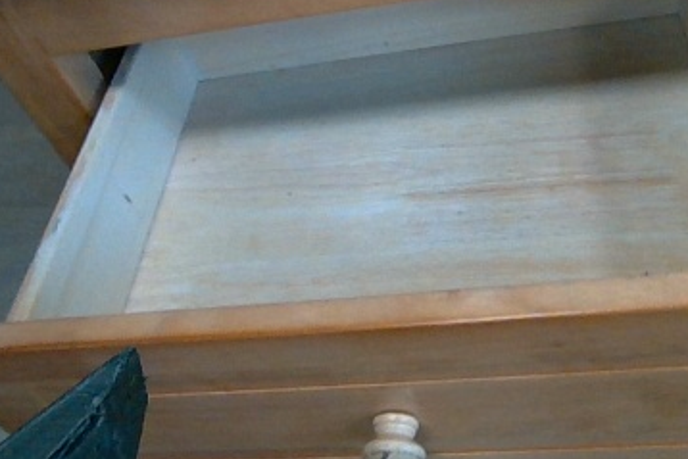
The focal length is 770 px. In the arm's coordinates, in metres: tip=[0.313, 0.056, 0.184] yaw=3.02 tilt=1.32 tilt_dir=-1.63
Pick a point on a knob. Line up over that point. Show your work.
Knob: at (396, 438)
Spot straight below the gripper: below the image
Gap right in the image ≈ -0.048 m
Gap up in the image ≈ 0.092 m
Image right, in the arm's axes = (cos(yaw), sin(yaw)) = (cos(3.02), sin(3.02)) = (-0.993, 0.121)
Image up, in the arm's axes = (-sin(yaw), cos(yaw)) = (-0.121, -0.993)
Move = gap right * image right + gap up * image up = -0.048 * (-0.993, 0.121) + 0.092 * (-0.121, -0.993) = (0.037, -0.097) m
Goal = tip + move = (0.313, 0.056) + (0.037, -0.097) = (0.350, -0.041) m
Length of the move = sqrt(0.037^2 + (-0.097)^2) = 0.104 m
Lined up already (within 0.02 m)? 0.104 >= 0.02, so no
